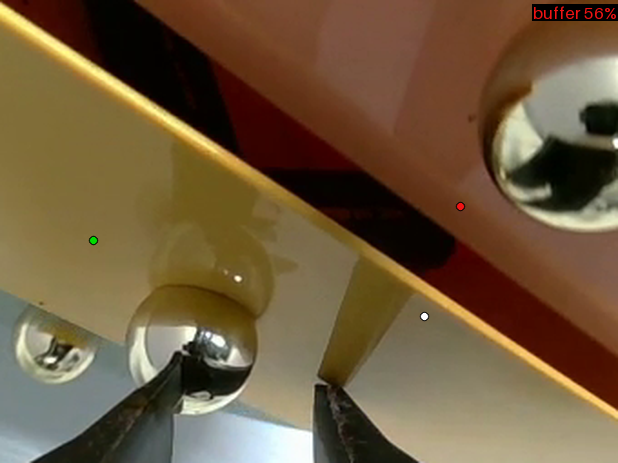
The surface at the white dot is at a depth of 12.0cm.
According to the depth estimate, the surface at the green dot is 12.3cm from the camera.
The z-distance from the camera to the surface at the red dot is 10.6cm.
